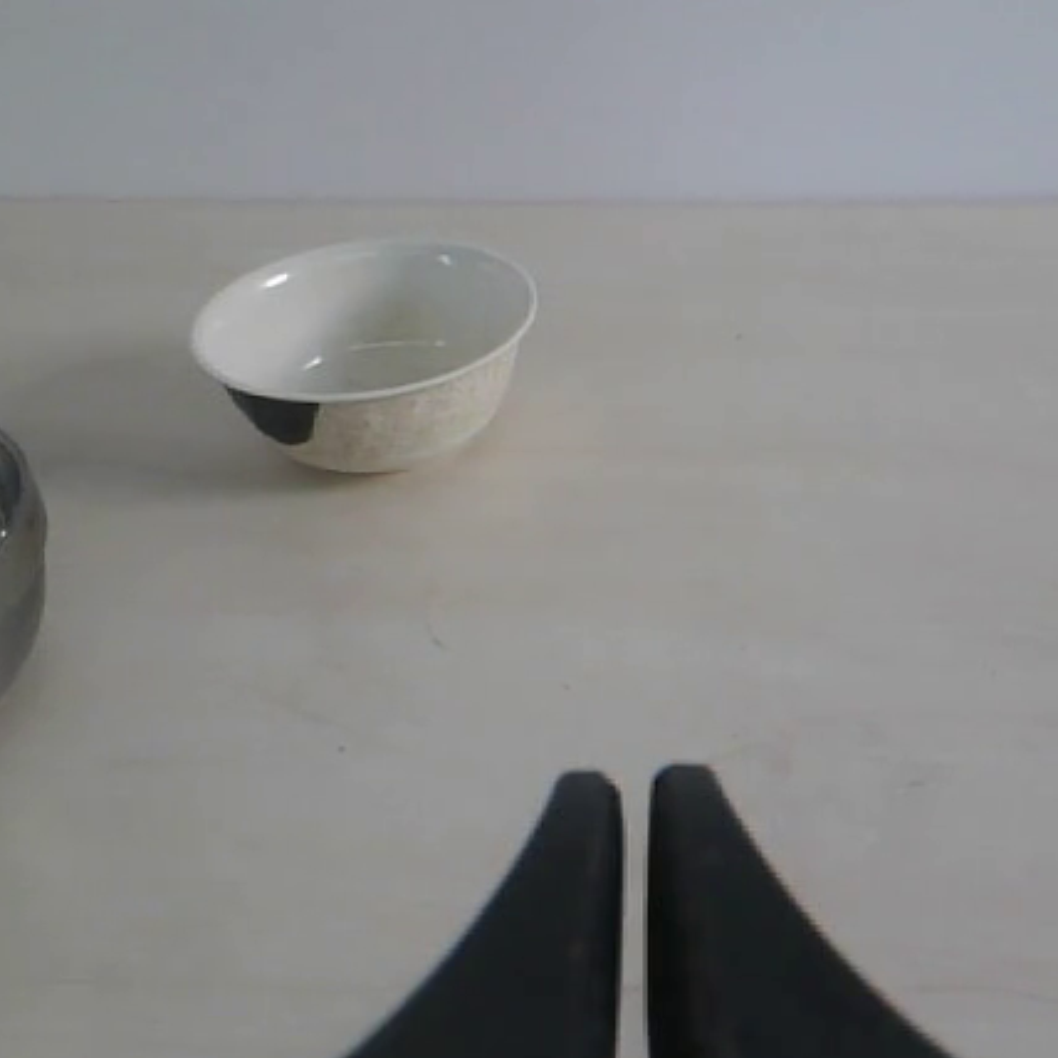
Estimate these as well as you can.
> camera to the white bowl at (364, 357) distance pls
~19.8 inches
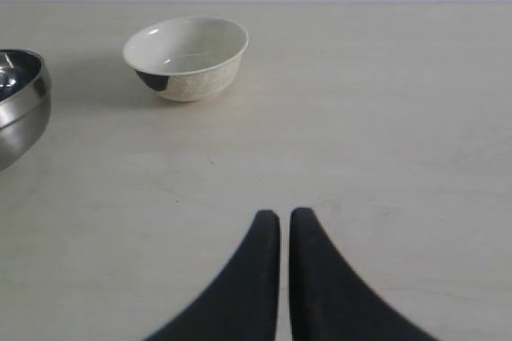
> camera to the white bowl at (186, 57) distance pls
~19.8 inches
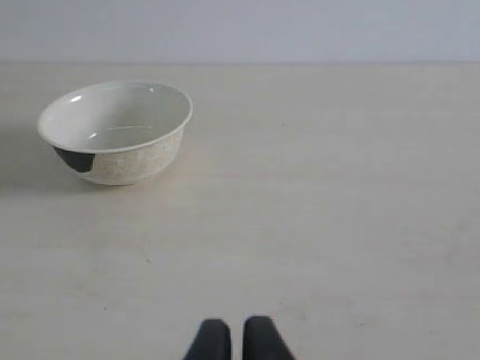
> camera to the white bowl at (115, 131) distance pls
~19.8 inches
